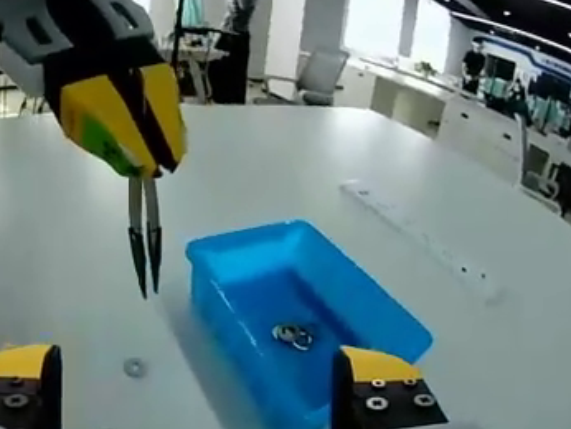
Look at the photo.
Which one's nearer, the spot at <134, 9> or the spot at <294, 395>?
spot at <134, 9>
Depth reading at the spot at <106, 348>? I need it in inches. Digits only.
8.4
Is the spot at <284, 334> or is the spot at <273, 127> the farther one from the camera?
spot at <273, 127>
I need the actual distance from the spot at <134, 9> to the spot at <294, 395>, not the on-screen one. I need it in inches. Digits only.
8.7
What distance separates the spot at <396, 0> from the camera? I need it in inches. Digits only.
188.7
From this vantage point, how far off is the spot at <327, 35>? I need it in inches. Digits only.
160.9
